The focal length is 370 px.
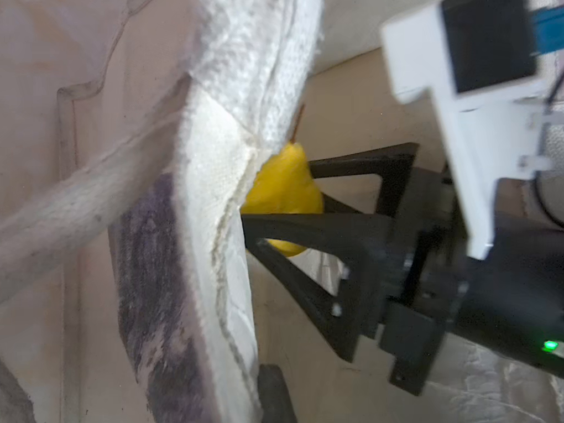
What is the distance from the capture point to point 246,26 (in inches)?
2.56

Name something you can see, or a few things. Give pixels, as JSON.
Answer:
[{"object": "yellow toy pear", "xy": [280, 192]}]

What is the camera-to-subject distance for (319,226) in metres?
0.168

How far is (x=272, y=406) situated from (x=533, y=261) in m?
0.131

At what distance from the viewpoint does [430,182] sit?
180mm

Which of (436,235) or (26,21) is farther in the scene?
(26,21)

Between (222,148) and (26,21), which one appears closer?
(222,148)

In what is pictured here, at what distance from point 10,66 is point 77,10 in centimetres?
8.6

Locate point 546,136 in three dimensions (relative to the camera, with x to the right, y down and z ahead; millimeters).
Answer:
(122, -33, 183)

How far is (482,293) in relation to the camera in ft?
0.533

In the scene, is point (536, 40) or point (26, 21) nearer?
point (536, 40)

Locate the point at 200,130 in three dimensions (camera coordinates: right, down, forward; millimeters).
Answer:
(-15, -14, 65)

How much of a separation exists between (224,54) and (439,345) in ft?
0.449

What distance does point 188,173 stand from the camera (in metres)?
0.065

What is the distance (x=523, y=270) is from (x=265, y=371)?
0.122 meters

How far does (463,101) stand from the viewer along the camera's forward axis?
5.41 inches

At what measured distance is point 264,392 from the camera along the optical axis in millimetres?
85

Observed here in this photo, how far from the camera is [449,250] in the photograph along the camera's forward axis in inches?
5.96
